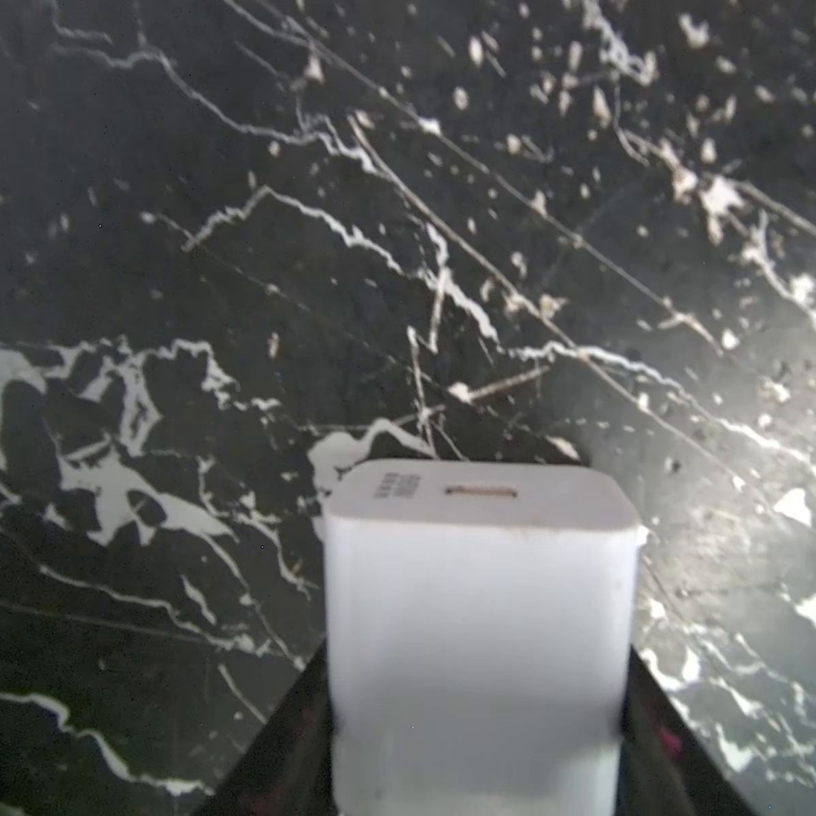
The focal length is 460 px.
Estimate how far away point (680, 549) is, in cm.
9.5
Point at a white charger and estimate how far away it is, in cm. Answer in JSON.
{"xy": [479, 600], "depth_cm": 6.8}
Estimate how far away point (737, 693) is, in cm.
10.0
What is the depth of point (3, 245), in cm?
9.3
